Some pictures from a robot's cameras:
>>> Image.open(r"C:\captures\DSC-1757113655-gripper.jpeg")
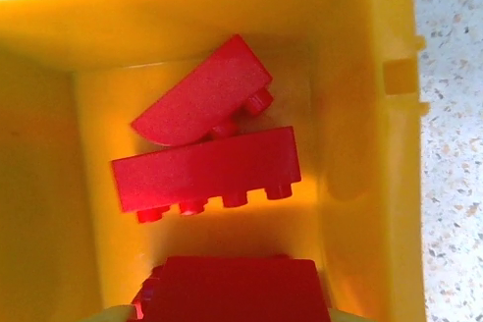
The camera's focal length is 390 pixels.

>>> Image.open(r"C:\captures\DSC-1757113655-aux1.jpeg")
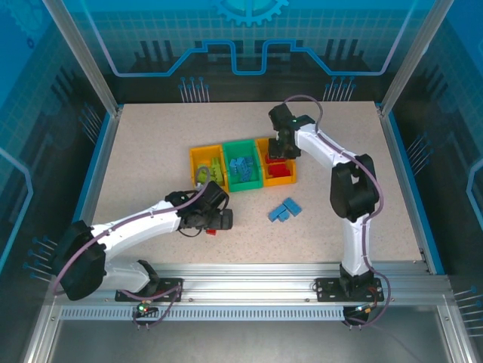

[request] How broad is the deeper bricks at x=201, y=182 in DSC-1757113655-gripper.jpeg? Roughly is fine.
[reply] About 2 cm
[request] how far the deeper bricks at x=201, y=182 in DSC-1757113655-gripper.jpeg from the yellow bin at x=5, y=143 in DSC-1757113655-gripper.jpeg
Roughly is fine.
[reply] About 6 cm
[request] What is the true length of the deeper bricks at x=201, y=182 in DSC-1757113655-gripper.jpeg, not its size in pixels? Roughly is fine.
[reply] About 6 cm
